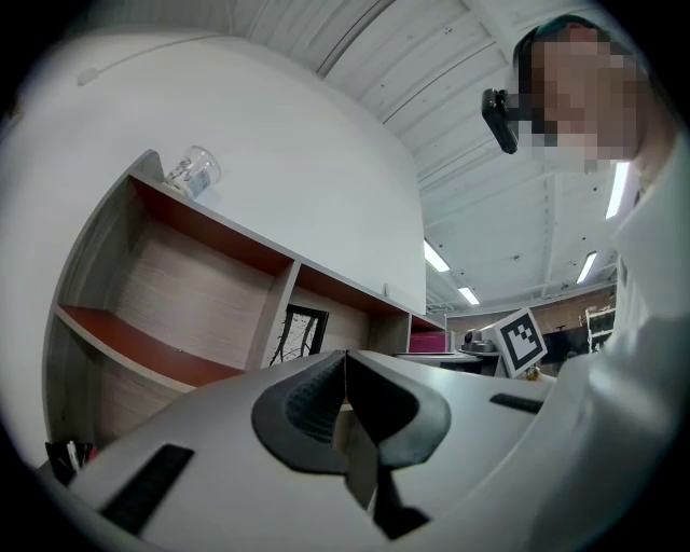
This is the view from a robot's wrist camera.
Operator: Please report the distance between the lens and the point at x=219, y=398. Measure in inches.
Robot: 1.8 inches
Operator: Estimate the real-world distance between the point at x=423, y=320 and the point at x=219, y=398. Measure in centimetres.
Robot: 49.6 centimetres
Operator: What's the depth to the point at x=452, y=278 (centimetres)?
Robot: 307.1 centimetres
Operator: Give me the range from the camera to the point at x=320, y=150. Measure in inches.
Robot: 21.1 inches
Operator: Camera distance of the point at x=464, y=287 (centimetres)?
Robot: 269.5 centimetres
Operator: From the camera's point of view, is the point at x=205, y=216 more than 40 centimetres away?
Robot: No
